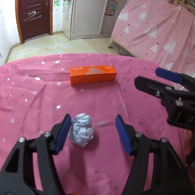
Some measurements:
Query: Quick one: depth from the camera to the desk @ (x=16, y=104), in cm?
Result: 12.0
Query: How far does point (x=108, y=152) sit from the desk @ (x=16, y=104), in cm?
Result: 17.7
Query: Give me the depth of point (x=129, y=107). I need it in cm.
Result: 17.0
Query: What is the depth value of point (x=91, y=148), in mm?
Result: 118
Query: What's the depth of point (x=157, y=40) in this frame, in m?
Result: 0.969
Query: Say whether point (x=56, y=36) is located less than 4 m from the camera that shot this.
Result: yes
